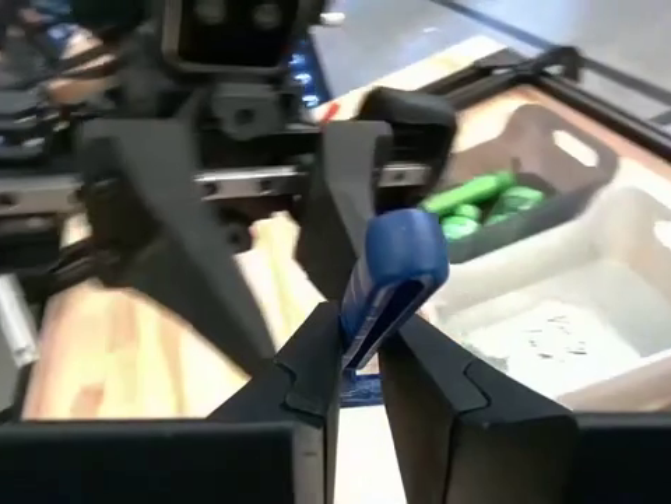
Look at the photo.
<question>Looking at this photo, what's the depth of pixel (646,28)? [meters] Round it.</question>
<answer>Pixel (646,28) sits about 2.47 meters away.</answer>
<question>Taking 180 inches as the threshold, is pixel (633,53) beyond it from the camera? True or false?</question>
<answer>false</answer>
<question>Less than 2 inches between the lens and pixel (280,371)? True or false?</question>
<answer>false</answer>
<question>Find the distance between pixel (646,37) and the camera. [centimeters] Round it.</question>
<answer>Depth: 242 centimeters.</answer>
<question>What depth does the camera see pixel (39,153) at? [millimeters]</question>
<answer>It's 137 millimeters away.</answer>
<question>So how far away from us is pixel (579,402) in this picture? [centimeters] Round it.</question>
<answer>Around 28 centimeters.</answer>
